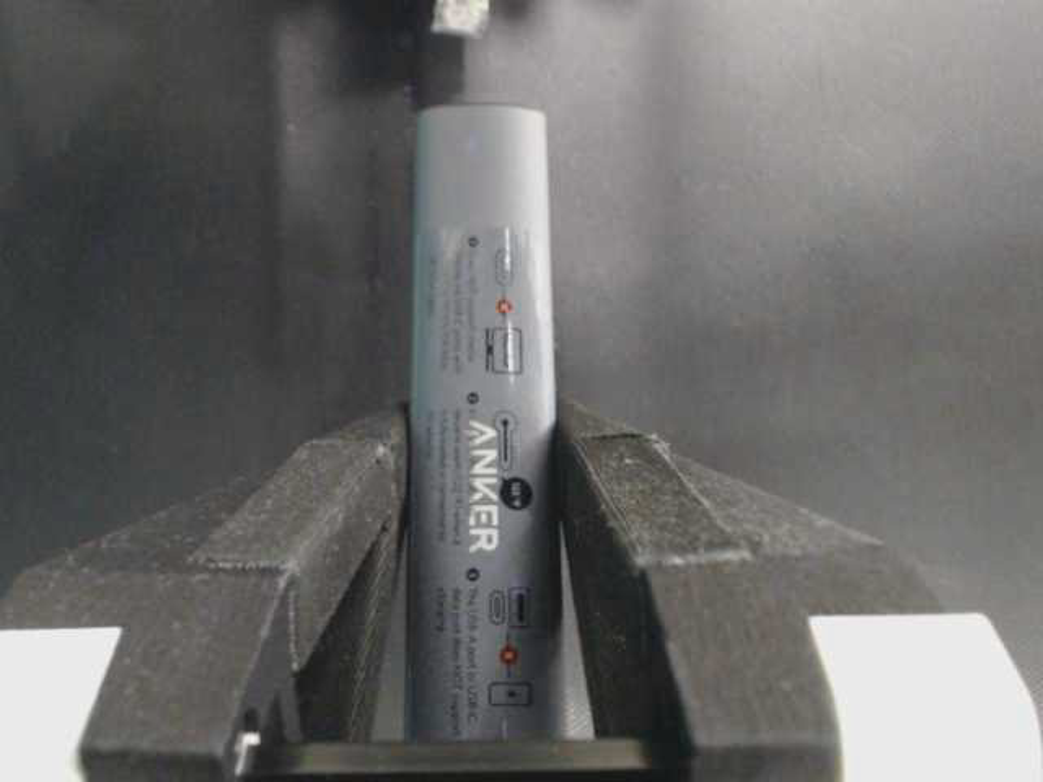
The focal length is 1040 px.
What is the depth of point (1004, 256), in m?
0.256
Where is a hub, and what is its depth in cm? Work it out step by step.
Pixel: (483, 292)
Edge pixels: (409, 422), (554, 422)
Apparent size = 554 − 409 = 145 px
Real size ≈ 2.2 cm
Depth = focal length × real size ÷ apparent size = 1040 × 2.2 ÷ 145 = 15.8 cm
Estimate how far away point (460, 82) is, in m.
0.261
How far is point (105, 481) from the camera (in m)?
0.225
